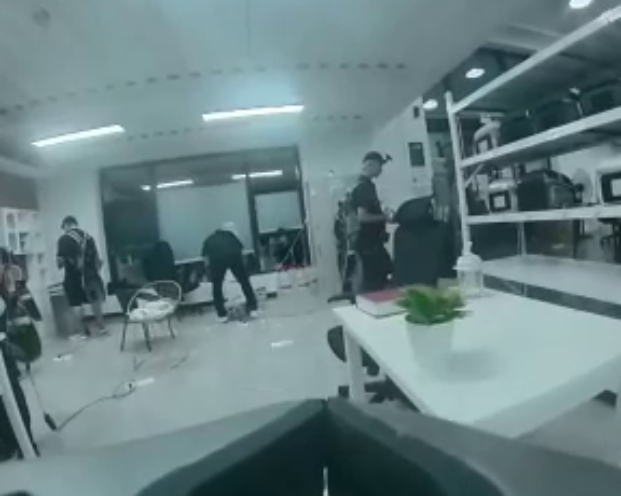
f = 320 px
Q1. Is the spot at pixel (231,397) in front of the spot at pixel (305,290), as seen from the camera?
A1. yes

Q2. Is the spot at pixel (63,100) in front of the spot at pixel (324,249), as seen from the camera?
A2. yes

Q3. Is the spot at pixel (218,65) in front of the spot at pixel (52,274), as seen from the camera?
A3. yes

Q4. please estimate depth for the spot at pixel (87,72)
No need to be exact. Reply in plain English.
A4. It's 2.6 m away.

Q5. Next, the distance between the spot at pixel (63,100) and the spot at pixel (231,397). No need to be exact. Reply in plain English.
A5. It comes to 3.6 m.

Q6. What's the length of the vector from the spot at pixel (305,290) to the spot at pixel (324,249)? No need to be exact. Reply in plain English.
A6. approx 0.7 m

